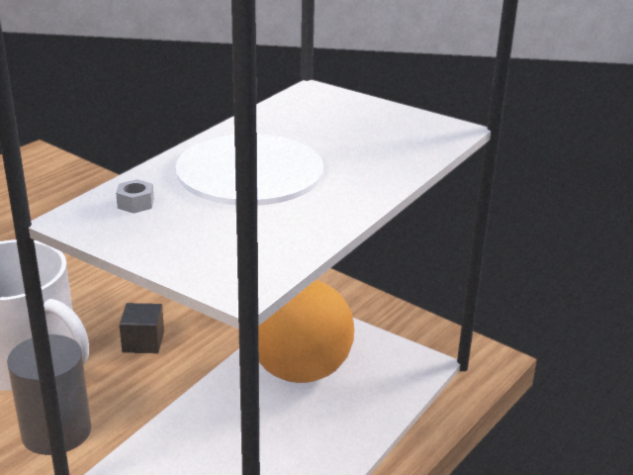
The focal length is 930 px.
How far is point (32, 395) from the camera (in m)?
0.61
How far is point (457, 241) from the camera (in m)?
2.55
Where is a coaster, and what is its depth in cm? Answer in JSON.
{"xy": [276, 169], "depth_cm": 55.9}
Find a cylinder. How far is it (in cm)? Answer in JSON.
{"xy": [66, 388], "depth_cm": 61.9}
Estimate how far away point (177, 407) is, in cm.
67.7
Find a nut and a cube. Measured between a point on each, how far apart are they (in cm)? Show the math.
Nut: pixel (135, 196), depth ≈ 51.2 cm
Cube: pixel (141, 328), depth ≈ 72.6 cm
Offset across the image ≈ 10.0 cm
Depth offset = 72.6 - 51.2 = 21.4 cm
Straight-line distance = √(offset across the image² + depth offset²) = √(10.0² + 21.4²) = 23.6 cm
